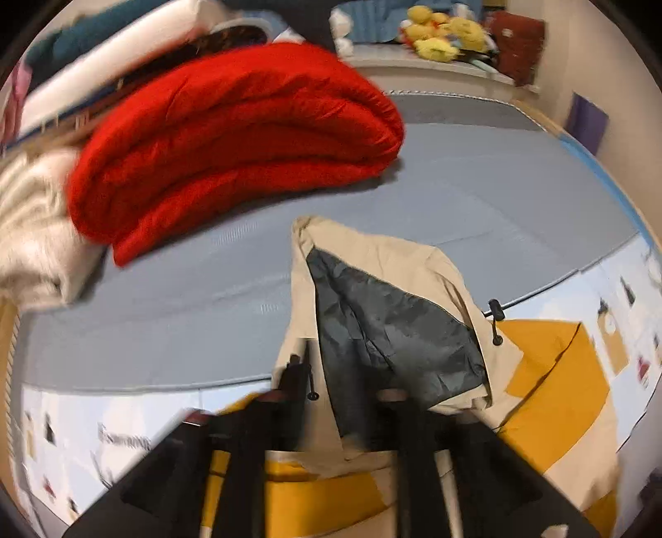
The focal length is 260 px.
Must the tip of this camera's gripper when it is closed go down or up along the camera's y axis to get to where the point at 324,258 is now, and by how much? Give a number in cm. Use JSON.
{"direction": "up", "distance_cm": 6.2}

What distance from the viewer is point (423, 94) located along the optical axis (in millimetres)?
682

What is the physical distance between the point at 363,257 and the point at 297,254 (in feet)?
0.273

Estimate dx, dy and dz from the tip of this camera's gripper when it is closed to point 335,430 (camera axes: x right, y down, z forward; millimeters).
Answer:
(5, 91, 57)

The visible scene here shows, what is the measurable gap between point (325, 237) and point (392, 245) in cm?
9.2

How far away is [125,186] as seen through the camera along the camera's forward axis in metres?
0.266

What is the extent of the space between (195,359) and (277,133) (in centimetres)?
31.1

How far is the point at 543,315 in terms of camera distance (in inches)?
10.16

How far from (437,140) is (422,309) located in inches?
18.70

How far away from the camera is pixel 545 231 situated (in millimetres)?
332

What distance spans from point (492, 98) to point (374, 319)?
43.60 inches

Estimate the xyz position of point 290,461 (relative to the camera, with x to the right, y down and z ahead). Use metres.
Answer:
(-0.034, 0.160, 0.182)

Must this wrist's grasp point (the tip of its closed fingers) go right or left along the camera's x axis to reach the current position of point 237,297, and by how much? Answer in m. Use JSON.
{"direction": "left", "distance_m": 0.120}

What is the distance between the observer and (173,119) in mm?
214

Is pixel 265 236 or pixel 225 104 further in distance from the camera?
pixel 265 236

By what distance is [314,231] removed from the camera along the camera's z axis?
348 mm

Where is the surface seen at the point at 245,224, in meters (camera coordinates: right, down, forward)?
(-0.136, -0.091, 0.388)

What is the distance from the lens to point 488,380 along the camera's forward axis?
0.604 feet

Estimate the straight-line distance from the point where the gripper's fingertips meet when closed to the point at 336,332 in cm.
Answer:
11.2

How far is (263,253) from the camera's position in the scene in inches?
13.92

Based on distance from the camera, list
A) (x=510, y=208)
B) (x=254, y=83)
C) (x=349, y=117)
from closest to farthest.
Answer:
(x=254, y=83), (x=349, y=117), (x=510, y=208)

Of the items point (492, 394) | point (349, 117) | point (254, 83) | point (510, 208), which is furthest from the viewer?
point (510, 208)

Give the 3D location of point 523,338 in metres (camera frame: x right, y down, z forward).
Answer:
(0.232, 0.070, 0.234)

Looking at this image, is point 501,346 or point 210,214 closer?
point 501,346

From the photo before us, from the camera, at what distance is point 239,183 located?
0.348 meters

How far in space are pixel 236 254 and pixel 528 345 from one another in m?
0.411
